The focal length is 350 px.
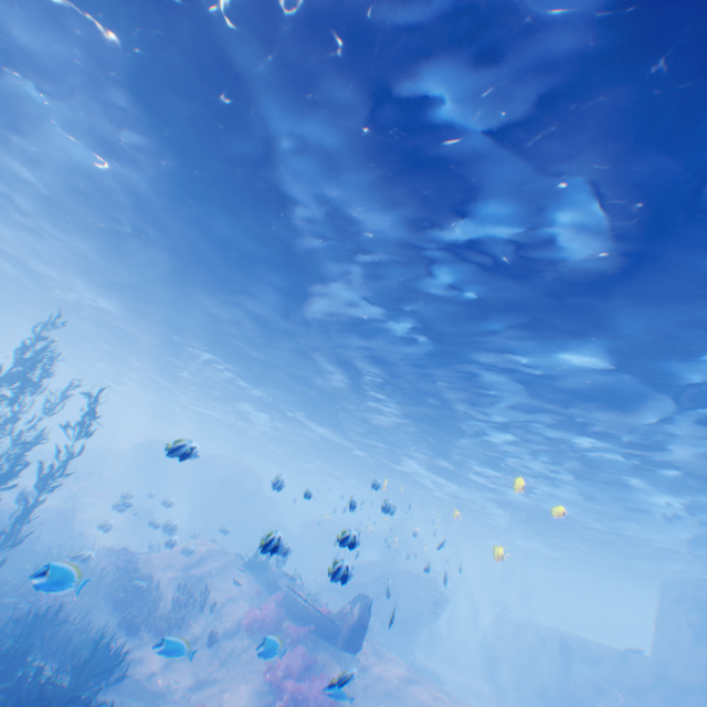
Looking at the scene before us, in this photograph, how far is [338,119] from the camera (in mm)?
7293

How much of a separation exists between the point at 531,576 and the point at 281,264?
77742mm

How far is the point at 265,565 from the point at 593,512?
20.5m

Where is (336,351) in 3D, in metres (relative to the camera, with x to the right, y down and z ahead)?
(-0.78, -0.08, 16.06)

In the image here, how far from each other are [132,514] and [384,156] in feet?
111

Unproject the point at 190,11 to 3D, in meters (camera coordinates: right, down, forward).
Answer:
(-3.02, -6.33, 6.54)

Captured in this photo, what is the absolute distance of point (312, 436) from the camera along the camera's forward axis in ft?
103

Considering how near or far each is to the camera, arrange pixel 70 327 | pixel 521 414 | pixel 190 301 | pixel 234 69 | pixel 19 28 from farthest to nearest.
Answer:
1. pixel 70 327
2. pixel 190 301
3. pixel 521 414
4. pixel 19 28
5. pixel 234 69

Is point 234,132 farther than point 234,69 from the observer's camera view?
Yes

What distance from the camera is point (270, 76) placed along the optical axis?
23.1ft

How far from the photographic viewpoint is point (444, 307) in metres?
11.1

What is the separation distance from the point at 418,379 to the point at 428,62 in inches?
454

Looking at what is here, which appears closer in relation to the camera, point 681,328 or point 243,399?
point 681,328

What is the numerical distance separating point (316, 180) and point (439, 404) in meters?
11.9

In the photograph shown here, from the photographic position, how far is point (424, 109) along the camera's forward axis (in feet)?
21.7

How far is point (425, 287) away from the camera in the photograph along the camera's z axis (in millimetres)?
10594

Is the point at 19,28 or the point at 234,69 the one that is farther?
the point at 19,28

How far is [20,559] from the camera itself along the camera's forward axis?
578 inches

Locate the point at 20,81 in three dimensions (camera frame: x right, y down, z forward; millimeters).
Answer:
(-8678, -7095, 9211)

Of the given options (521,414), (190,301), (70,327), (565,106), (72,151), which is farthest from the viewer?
(70,327)

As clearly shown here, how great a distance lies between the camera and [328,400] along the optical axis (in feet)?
71.9

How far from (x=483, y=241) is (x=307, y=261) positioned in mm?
5432

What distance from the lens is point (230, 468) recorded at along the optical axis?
37.2 metres
